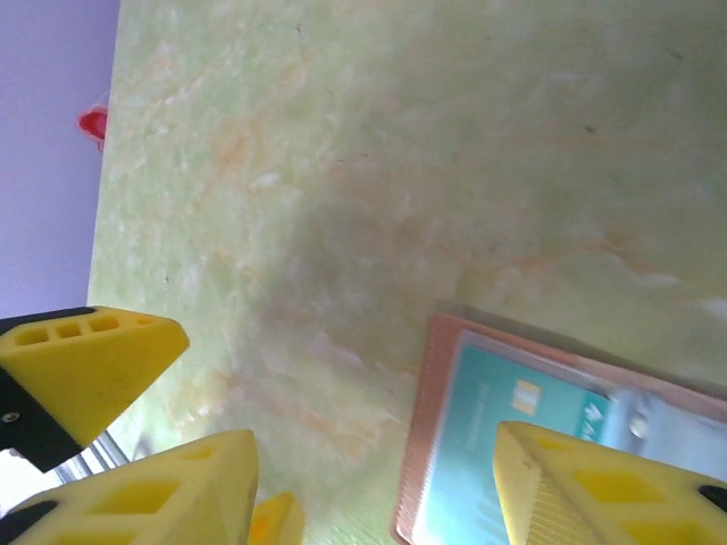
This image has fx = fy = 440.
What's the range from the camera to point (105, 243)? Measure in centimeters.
45.8 centimeters
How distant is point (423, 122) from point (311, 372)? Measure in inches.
5.5 inches
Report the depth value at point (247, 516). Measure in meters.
0.087 meters
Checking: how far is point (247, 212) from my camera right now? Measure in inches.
11.3 inches
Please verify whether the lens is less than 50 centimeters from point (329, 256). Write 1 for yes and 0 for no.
1
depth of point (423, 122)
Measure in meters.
0.197 meters
